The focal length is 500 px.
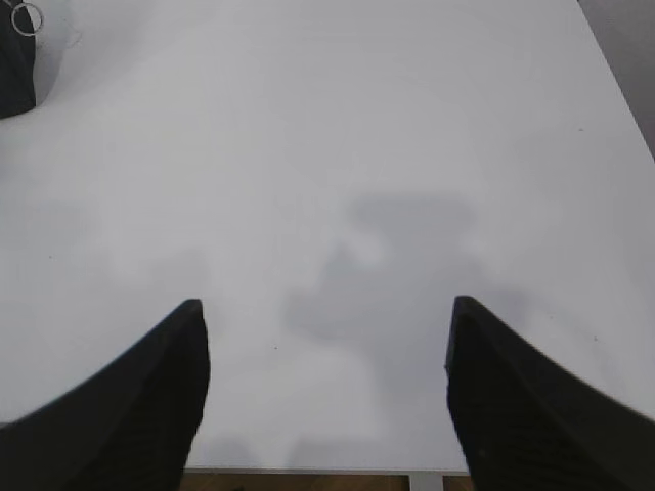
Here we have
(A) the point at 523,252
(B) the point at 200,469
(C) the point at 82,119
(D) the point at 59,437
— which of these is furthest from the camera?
(C) the point at 82,119

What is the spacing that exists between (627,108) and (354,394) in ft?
1.27

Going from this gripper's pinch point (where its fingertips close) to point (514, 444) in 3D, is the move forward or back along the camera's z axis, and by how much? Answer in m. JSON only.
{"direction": "back", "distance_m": 0.036}

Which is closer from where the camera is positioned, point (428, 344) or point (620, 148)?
point (428, 344)

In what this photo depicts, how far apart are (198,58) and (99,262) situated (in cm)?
25.9

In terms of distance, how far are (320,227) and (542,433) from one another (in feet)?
1.15

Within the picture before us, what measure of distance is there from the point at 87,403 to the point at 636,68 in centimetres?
74.5

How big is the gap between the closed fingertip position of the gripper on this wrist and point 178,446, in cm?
4.0

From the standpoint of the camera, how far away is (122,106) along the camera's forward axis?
0.51m

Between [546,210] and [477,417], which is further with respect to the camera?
[546,210]

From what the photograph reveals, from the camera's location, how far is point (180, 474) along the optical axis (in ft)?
0.34

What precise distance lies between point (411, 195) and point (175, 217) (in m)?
0.20

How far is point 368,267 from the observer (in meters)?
0.40

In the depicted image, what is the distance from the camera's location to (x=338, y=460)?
0.32 metres

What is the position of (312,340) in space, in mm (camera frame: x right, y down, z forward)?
(-12, 83, 364)

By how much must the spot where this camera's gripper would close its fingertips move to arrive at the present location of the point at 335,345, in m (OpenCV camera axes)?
(0.005, 0.060, 0.241)

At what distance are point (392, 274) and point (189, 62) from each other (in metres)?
0.33

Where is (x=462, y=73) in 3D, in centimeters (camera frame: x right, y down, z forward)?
(13.8, -16.0, 52.7)

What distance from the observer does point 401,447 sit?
0.32 metres

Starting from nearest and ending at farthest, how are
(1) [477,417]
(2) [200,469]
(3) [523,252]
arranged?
1. (1) [477,417]
2. (2) [200,469]
3. (3) [523,252]

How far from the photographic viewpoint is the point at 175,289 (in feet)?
1.28

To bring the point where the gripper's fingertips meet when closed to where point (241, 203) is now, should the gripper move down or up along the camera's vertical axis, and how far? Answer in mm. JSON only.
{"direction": "up", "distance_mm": 46}

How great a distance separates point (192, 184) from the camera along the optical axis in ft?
1.47

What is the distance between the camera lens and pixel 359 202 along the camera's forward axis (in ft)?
1.43

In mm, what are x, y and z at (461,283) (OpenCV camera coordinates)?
(102, 45, 389)

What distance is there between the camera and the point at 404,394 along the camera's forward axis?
342 mm

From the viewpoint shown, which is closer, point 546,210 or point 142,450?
point 142,450
